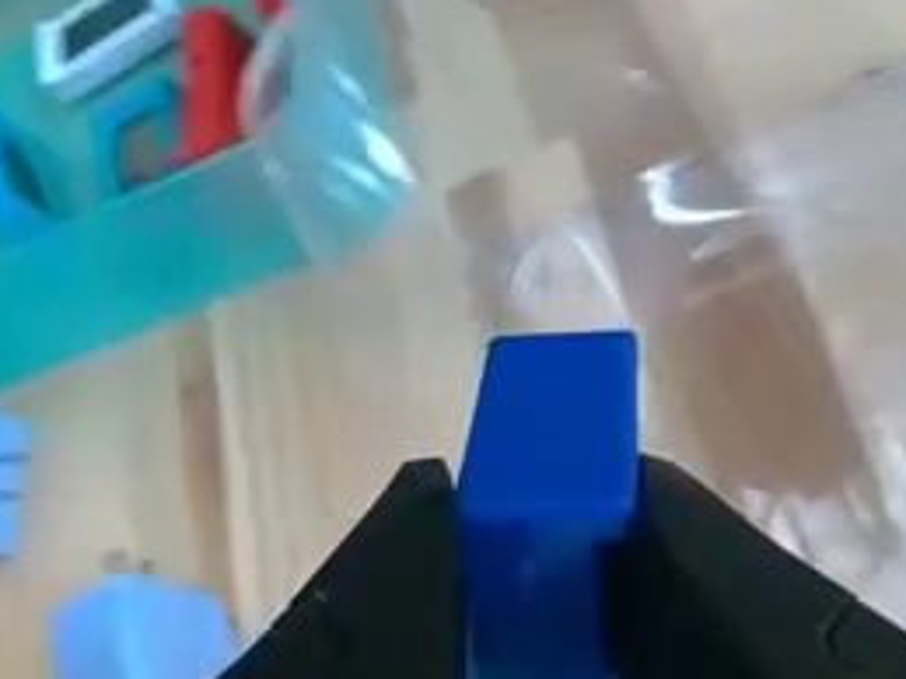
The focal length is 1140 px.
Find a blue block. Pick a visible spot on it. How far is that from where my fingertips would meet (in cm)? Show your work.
Where the fingertips would meet: pixel (553, 501), depth ≈ 10.9 cm
Blue block: pixel (138, 635), depth ≈ 28.1 cm
Forward = object depth - fingertip depth = 28.1 - 10.9 = 17.2 cm
Right of the fingertips ≈ -8.6 cm
Down from the fingertips ≈ 6.3 cm
Distance = sqrt(forward^2 + right^2 + down^2) = sqrt(17.2^2 + (-8.6)^2 + 6.3^2) = 20.2 cm
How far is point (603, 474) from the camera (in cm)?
9.7
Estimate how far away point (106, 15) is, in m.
0.439
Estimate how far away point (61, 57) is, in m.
0.442
